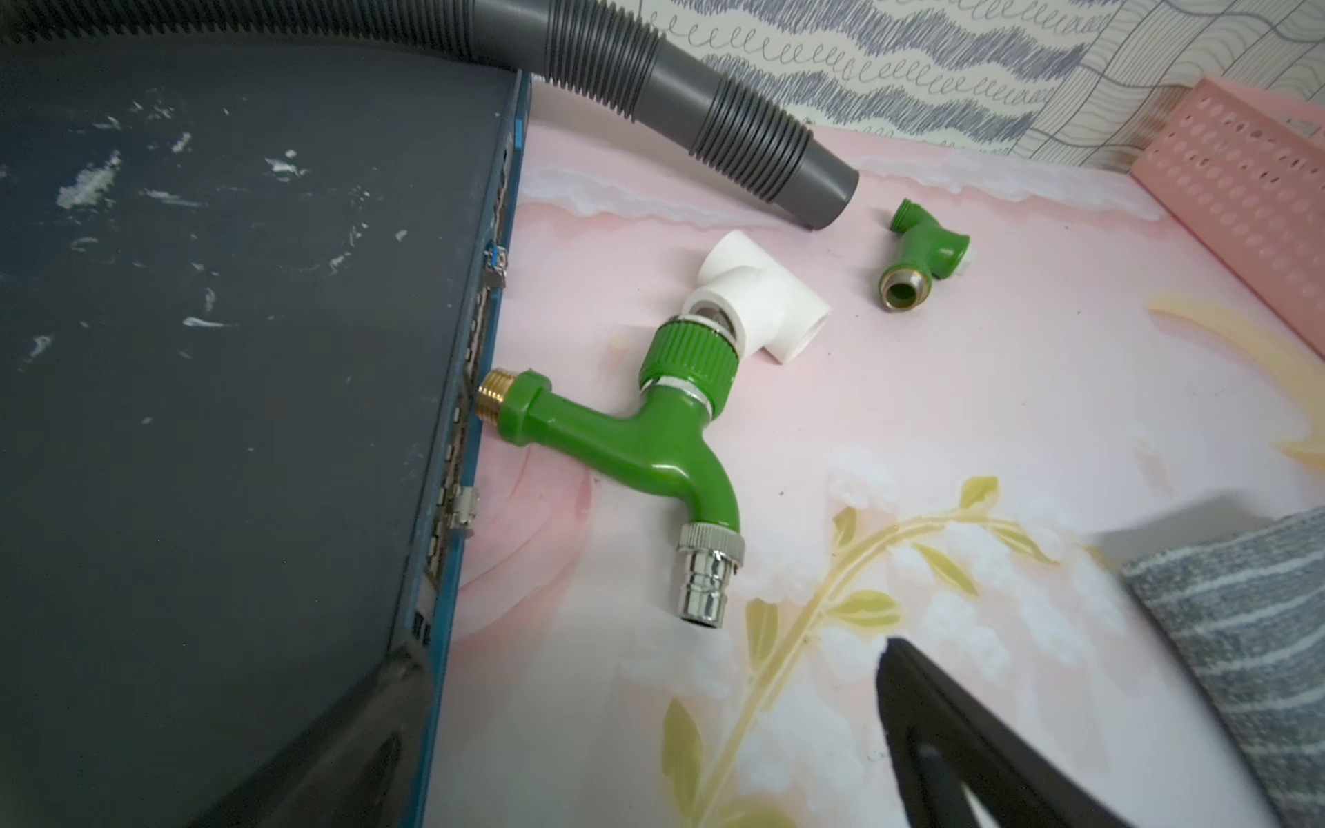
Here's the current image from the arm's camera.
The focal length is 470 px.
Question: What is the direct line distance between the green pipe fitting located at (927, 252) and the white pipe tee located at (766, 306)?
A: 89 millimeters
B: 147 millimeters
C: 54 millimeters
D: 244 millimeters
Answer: B

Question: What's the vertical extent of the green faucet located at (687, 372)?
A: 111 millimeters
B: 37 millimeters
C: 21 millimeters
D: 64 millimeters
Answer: B

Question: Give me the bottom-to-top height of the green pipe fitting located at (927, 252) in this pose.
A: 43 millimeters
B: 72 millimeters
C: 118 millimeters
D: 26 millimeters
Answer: D

